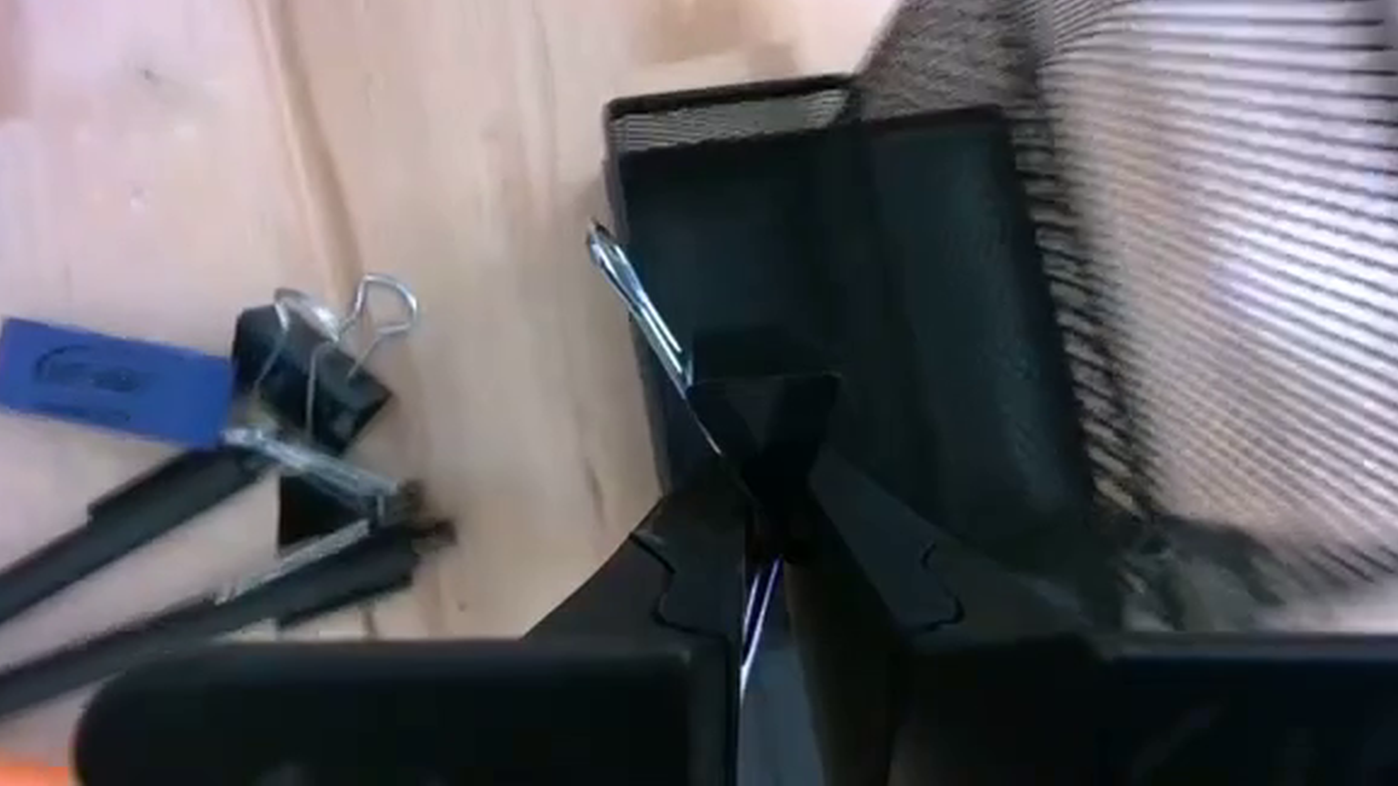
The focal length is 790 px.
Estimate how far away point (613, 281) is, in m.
0.186
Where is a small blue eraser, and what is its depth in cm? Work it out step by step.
Position in the image: (143, 388)
Opposite edges: (102, 426), (120, 336)
Span in the image = √((120 - 102)² + (426 - 336)²) = 92 px
Actual span ≈ 1.9 cm
Distance = focal length × actual span / span in the image = 790 × 1.9 / 92 = 16.3 cm
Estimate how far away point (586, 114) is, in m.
0.190
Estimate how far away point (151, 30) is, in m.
0.180
